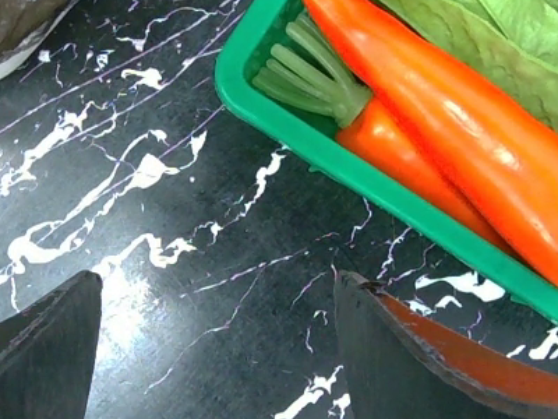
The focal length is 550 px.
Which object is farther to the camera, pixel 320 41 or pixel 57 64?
pixel 57 64

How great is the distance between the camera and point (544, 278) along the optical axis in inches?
9.46

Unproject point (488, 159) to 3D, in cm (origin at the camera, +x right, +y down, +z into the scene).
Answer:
(8.2, -1.9, 22.4)

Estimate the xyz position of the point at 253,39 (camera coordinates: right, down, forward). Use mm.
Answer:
(-11, -69, 223)

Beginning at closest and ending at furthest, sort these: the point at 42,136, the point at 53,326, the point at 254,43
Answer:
the point at 53,326 → the point at 254,43 → the point at 42,136

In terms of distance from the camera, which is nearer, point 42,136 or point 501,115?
point 501,115

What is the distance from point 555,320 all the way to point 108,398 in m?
0.217

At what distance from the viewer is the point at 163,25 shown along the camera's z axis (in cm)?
27.9

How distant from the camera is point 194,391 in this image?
0.284m

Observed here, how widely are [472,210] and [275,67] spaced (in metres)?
0.107

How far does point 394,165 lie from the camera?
0.250 m

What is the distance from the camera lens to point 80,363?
0.396 ft

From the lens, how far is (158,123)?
0.917 ft

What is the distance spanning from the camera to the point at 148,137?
0.279 metres

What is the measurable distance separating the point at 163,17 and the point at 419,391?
243mm

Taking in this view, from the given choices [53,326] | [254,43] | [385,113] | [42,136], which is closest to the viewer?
[53,326]

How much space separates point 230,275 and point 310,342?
55mm

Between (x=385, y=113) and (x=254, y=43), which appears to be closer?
(x=254, y=43)

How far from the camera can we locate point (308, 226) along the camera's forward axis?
0.290 metres

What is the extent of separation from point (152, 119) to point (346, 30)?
11.1 cm

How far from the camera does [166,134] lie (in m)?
0.280

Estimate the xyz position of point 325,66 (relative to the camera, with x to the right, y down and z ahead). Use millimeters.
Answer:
(20, -64, 249)

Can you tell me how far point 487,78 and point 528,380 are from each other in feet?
0.594
